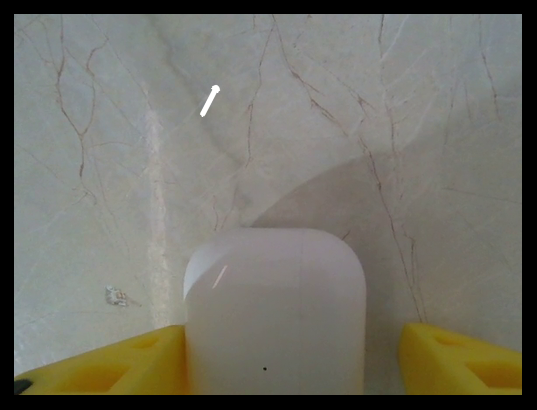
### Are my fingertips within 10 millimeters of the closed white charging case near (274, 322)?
No.

